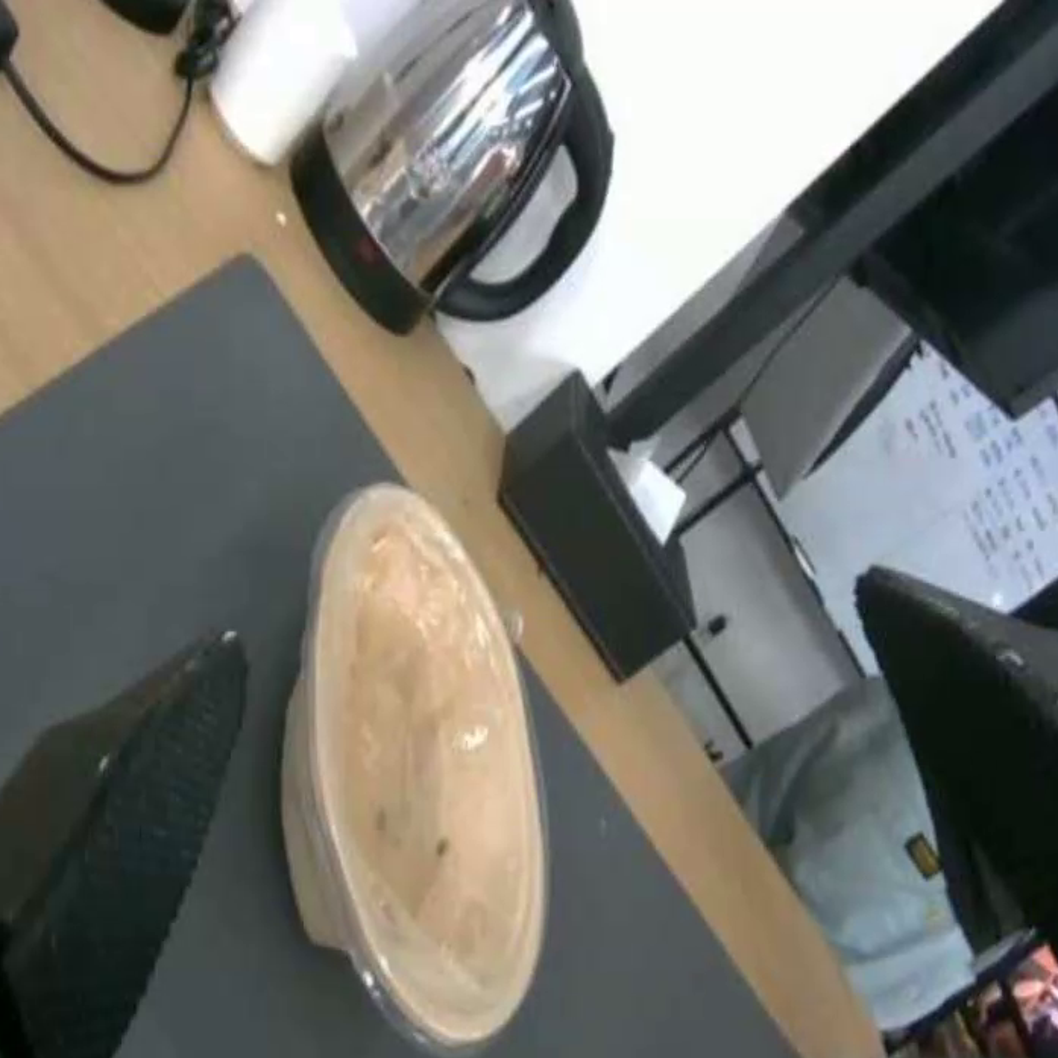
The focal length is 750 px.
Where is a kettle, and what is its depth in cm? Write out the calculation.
Location: (427, 154)
Opposite edges: (302, 209), (605, 115)
Size in the image = sqrt((605 - 302)^2 + (209 - 115)^2) = 317 px
Real size: about 25.0 cm
Distance = focal length * real size / size in the image = 750 * 25.0 / 317 = 59.1 cm
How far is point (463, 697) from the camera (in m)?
0.39
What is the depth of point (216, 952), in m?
0.27
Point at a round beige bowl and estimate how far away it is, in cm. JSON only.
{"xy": [412, 794], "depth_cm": 35.9}
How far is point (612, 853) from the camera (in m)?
0.57
